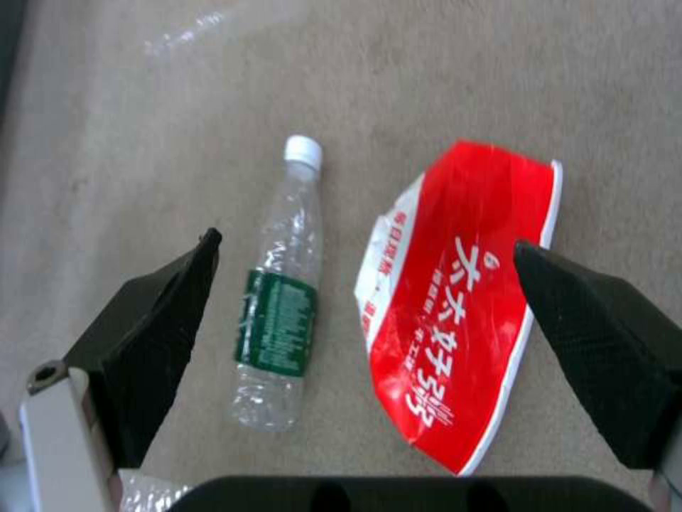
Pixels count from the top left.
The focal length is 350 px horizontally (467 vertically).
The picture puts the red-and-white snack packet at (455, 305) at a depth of 20.8 cm.
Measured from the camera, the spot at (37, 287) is 46.4 cm away.
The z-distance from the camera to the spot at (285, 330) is 25.0 cm.
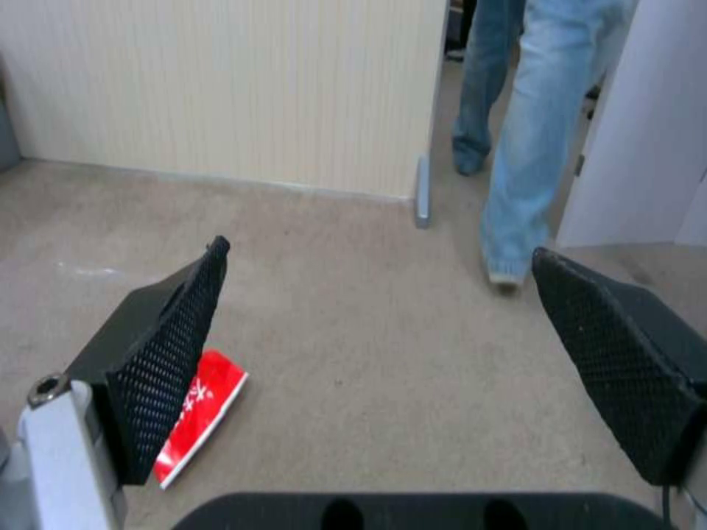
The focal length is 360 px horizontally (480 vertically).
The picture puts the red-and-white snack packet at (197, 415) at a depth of 50.8 cm.
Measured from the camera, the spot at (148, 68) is 100.1 cm away.
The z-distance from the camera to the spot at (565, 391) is 63.4 cm.
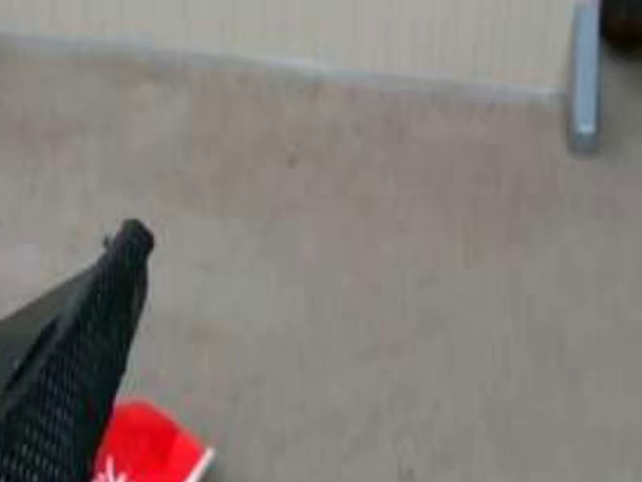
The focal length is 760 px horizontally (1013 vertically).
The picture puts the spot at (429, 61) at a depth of 110.5 cm.
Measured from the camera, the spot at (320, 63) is 113.5 cm away.
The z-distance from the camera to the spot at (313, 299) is 75.8 cm.
